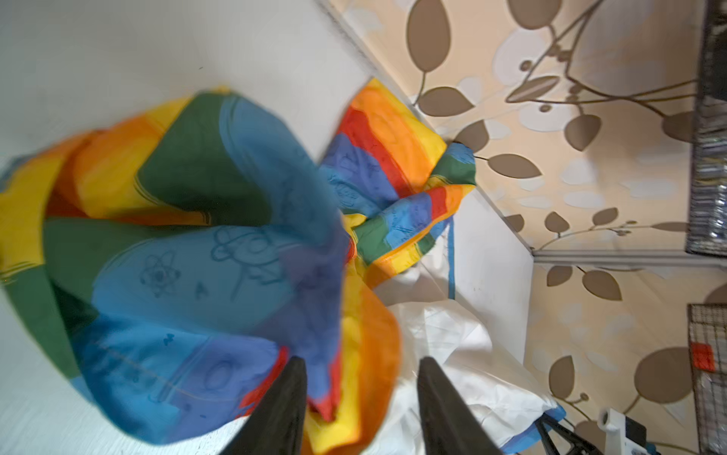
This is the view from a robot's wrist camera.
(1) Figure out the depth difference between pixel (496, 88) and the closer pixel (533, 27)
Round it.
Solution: roughly 0.09 m
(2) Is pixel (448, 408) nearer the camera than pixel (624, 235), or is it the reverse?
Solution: pixel (448, 408)
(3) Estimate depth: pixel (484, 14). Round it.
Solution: roughly 0.36 m
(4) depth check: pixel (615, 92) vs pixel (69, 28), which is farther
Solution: pixel (615, 92)
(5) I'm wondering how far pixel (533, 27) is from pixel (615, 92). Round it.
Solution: roughly 0.16 m
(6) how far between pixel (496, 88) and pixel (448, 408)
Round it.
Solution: roughly 0.50 m
